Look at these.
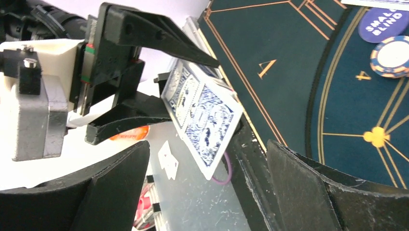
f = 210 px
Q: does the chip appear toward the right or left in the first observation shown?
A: Right
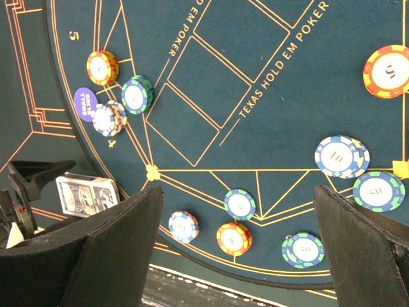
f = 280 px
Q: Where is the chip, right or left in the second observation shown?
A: Right
